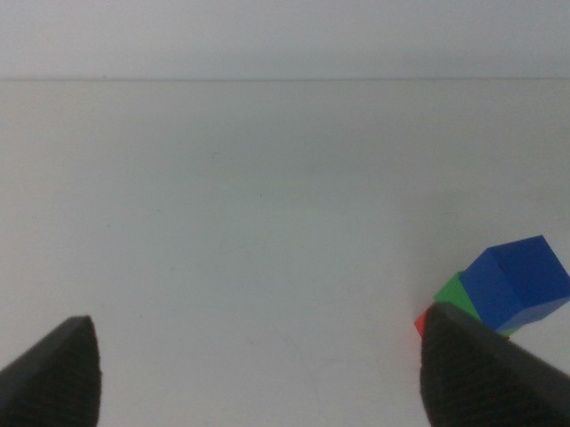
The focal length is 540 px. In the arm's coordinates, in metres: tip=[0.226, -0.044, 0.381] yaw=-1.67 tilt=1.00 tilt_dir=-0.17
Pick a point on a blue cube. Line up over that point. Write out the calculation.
Blue cube: at (518, 284)
Spot straight below the gripper: below the picture
Error right in the picture ≈ 0.204 m
Error up in the picture ≈ 0.129 m
Picture right, in the arm's axes = (cos(yaw), sin(yaw)) = (cos(-1.67), sin(-1.67)) = (-0.099, -0.995)
Picture up, in the arm's axes = (-sin(yaw), cos(yaw)) = (0.995, -0.099)
Move = error right × picture right + error up × picture up = 0.204 × (-0.099, -0.995) + 0.129 × (0.995, -0.099) = (0.108, -0.216) m
New position = tip + move = (0.226, -0.044) + (0.108, -0.216) = (0.334, -0.260) m
Length of the move = √(0.108² + (-0.216)²) = 0.241 m
Lined up before moving (within 0.02 m)? 0.241 ≥ 0.02, so no
